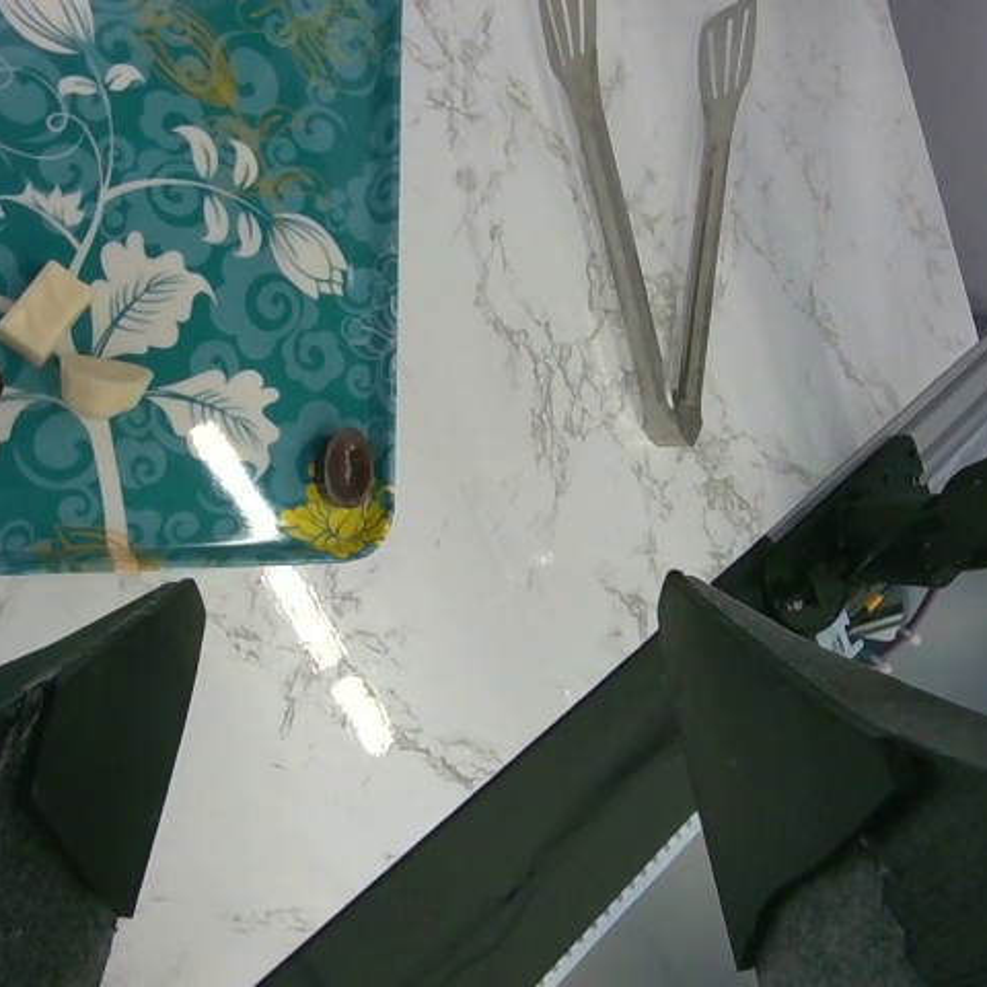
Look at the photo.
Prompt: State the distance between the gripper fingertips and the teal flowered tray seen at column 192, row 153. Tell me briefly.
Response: 10.6 inches from the fingertips.

